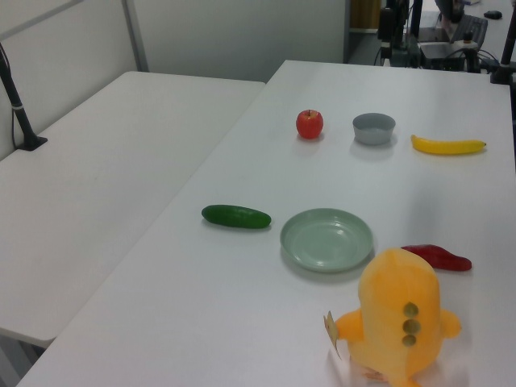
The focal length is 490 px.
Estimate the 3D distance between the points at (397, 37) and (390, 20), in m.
0.135
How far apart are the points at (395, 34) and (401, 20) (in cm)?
3.5
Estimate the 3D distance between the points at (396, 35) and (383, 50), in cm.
10.0
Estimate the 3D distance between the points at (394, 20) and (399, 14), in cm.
1.5
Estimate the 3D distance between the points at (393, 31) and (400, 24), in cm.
9.5
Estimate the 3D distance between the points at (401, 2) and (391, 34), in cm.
7.9
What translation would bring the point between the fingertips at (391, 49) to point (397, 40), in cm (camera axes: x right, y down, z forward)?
2.2, -2.7, 2.7
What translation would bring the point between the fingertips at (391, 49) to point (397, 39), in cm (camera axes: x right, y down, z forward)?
2.1, -3.0, 2.5
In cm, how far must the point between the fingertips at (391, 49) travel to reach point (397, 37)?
4.5
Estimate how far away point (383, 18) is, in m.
0.953
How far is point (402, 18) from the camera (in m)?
1.033
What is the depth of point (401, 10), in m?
0.977
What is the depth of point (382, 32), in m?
0.987
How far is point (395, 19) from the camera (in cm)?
98.4
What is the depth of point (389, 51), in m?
1.003
